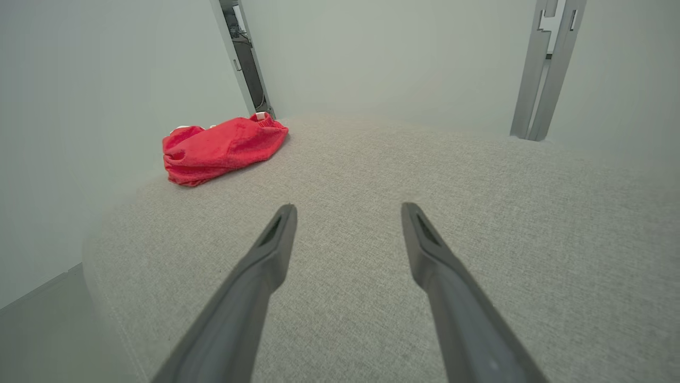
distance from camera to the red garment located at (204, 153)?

37.9 centimetres

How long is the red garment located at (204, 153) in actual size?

18.2 centimetres

